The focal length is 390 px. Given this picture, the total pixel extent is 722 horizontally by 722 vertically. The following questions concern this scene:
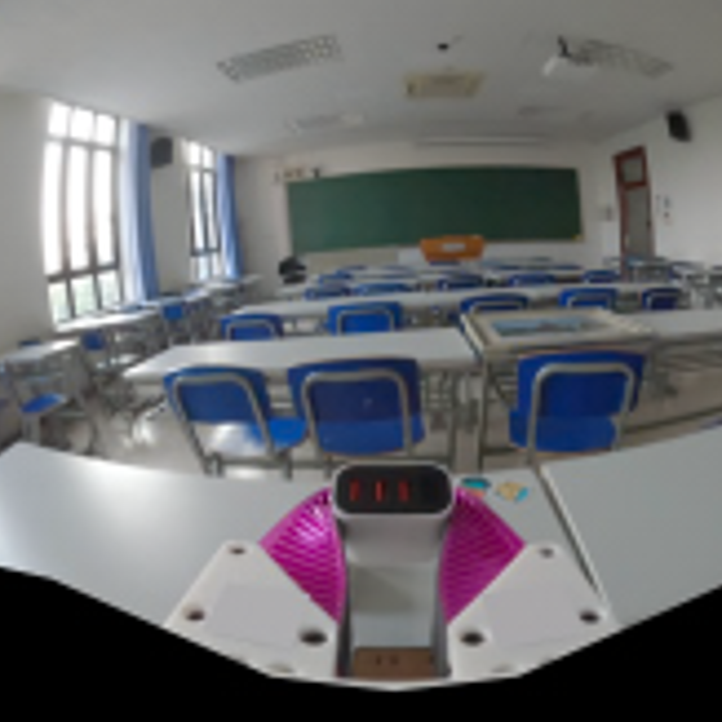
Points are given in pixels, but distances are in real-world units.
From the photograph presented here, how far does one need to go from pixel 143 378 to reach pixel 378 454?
86.5 centimetres

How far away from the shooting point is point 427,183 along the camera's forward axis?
6.44 meters

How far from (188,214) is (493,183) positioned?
17.406 feet

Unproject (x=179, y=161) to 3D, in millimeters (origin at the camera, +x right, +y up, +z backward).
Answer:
(-2666, 2771, -4548)

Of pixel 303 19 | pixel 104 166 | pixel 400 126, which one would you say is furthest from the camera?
pixel 400 126

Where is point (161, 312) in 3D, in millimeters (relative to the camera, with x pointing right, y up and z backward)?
(-1958, 446, -3411)

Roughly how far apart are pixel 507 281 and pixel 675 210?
3998 millimetres

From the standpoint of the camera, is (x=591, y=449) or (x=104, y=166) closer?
(x=591, y=449)

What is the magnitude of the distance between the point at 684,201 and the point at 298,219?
6.52 m

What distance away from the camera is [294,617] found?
7.2cm

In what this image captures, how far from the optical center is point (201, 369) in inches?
44.90

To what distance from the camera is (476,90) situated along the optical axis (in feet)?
12.50

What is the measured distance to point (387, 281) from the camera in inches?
116.67

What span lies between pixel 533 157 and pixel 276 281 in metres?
5.49

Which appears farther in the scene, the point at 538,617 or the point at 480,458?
the point at 480,458

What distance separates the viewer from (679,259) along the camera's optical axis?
13.449 ft

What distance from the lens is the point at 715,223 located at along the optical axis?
3104 mm

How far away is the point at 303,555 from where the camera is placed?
3.89 inches

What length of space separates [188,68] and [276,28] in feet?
3.26

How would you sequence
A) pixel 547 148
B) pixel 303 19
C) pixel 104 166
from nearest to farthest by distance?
pixel 303 19 < pixel 104 166 < pixel 547 148

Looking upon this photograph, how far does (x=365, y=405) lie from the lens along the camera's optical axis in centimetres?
113.6

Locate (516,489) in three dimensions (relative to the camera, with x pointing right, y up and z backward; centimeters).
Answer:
(21.5, -18.5, -49.7)

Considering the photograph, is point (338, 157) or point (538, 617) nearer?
point (538, 617)
